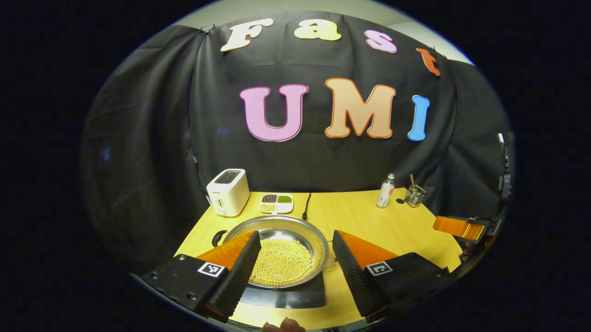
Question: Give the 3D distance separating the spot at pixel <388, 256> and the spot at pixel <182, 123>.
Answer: 0.866 metres.

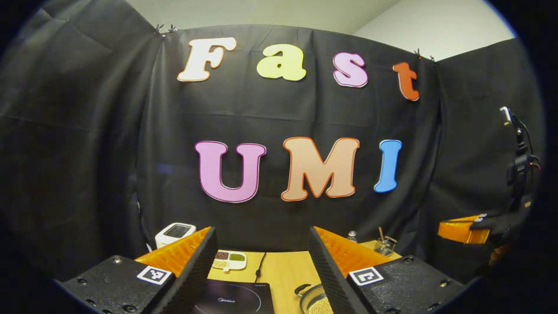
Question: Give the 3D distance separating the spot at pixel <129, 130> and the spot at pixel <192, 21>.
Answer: 1.863 metres.

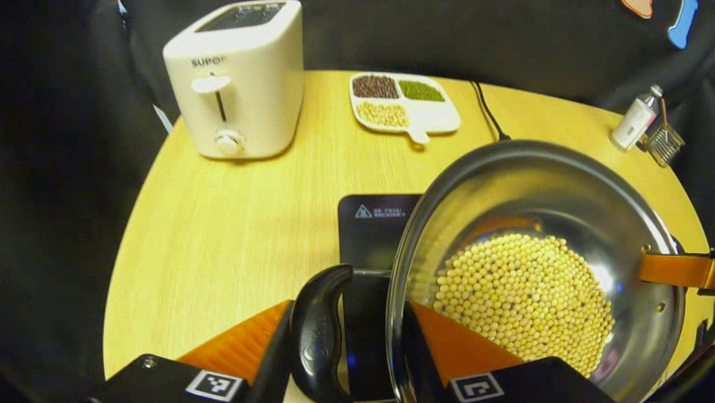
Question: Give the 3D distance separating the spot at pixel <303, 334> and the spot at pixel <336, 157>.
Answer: 0.254 metres.

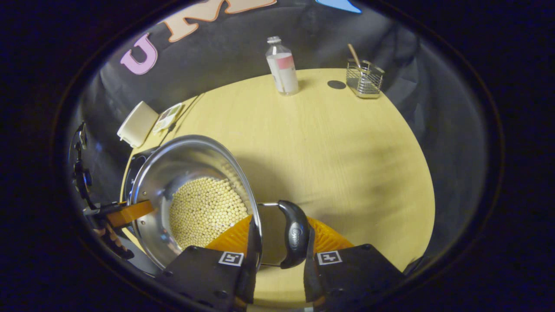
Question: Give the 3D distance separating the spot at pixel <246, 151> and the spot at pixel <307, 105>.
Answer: 0.194 metres.

